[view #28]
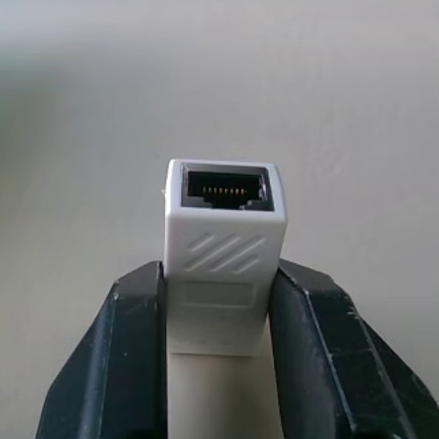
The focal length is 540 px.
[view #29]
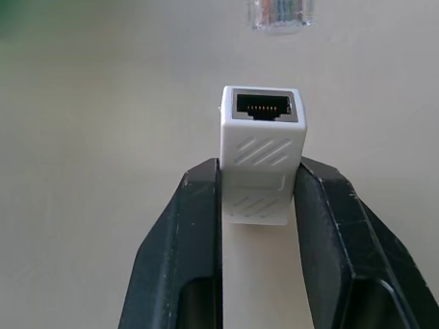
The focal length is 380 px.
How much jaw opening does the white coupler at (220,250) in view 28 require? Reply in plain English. Roughly 2 centimetres.
